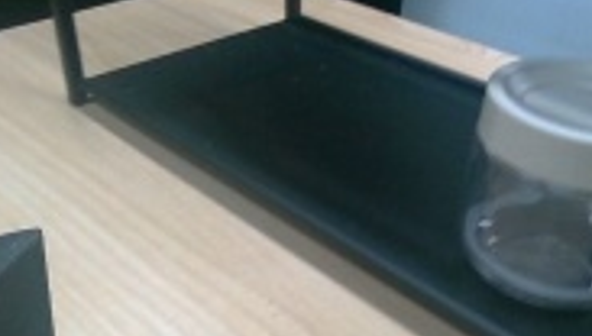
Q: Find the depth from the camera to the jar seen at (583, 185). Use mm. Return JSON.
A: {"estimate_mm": 242}
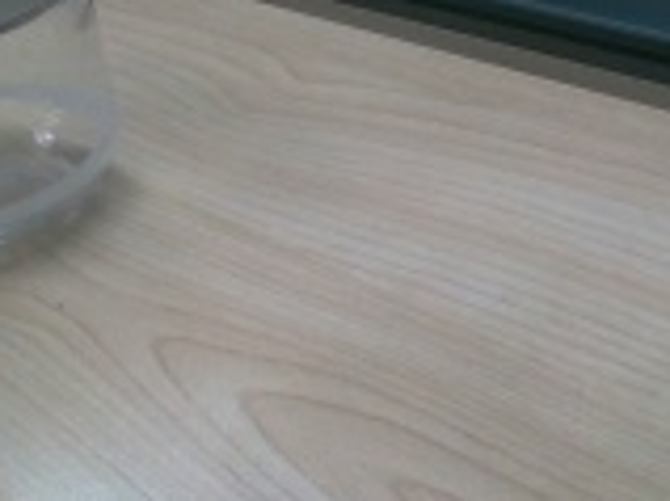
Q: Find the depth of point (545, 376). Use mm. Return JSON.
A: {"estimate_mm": 194}
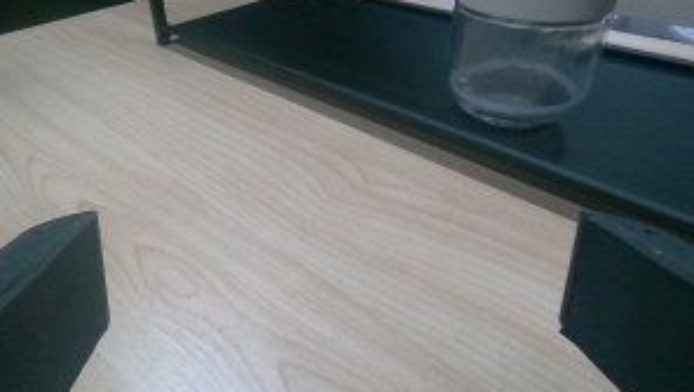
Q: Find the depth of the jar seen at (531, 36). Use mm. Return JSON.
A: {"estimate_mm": 265}
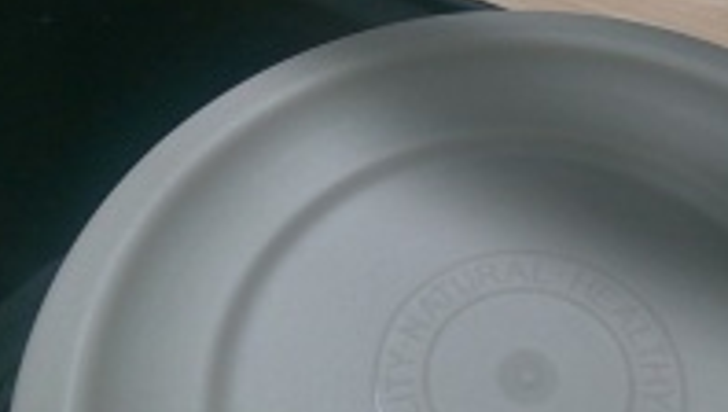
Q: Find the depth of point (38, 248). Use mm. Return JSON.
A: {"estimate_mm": 215}
